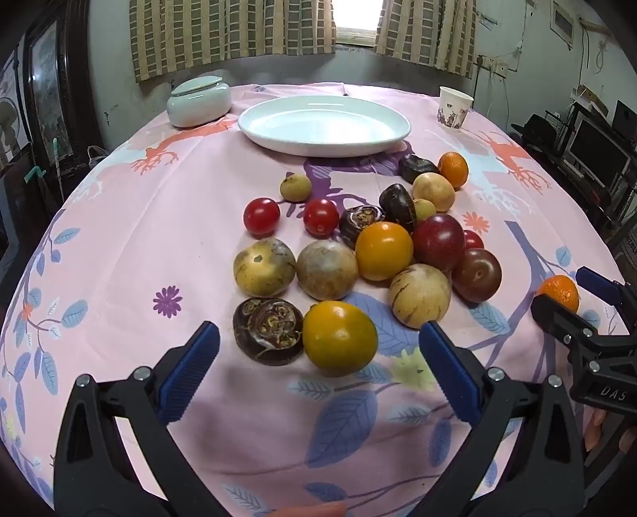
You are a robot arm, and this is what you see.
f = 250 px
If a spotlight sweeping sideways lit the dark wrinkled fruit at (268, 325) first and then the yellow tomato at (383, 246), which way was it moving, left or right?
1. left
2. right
2
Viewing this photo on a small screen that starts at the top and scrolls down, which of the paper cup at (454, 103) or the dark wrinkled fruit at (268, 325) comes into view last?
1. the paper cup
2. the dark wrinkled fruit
2
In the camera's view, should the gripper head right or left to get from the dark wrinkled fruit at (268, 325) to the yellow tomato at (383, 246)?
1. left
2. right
2
